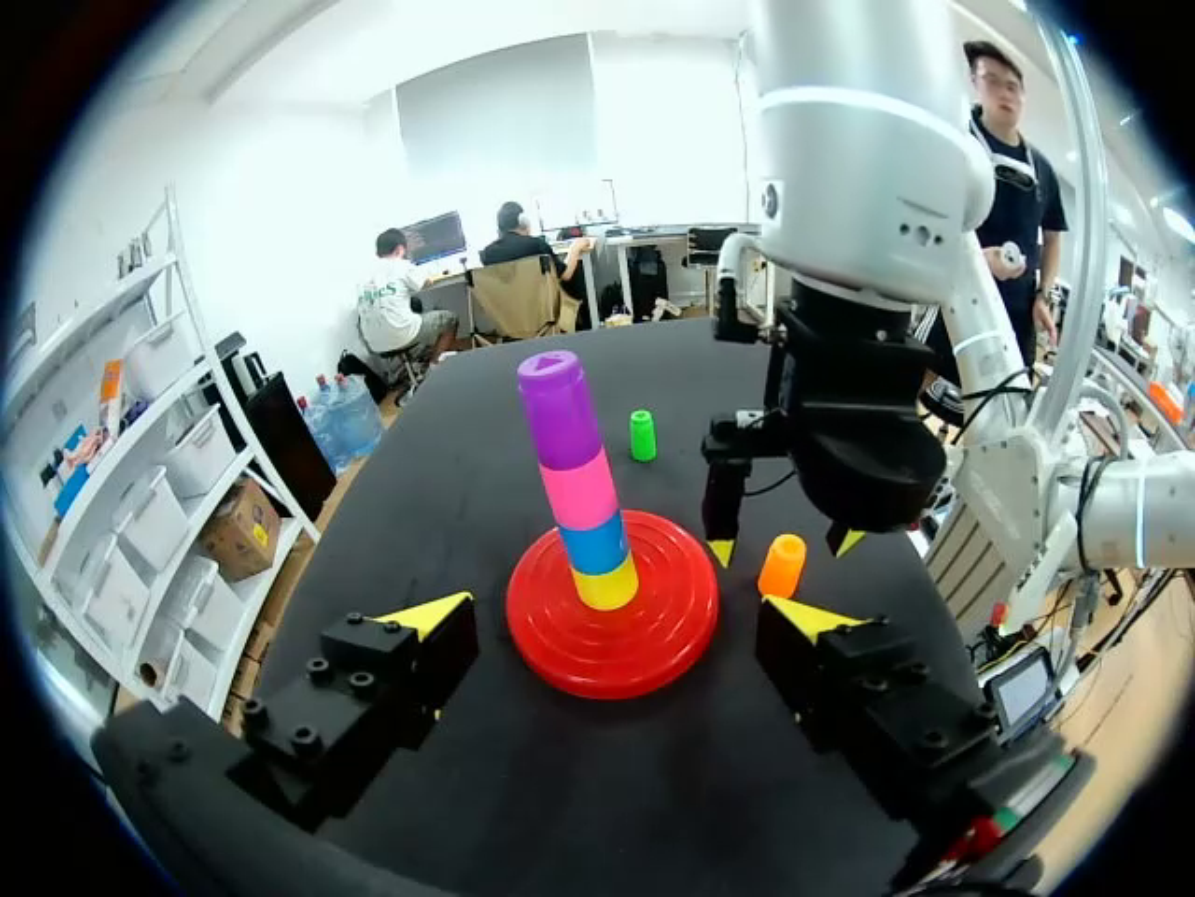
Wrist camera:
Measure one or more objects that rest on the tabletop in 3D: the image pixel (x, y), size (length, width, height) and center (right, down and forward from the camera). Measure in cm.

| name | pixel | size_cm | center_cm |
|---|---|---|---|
| orange plastic cylinder | [779, 576] | [3.1, 2.6, 5.4] | [14.0, 9.5, 27.1] |

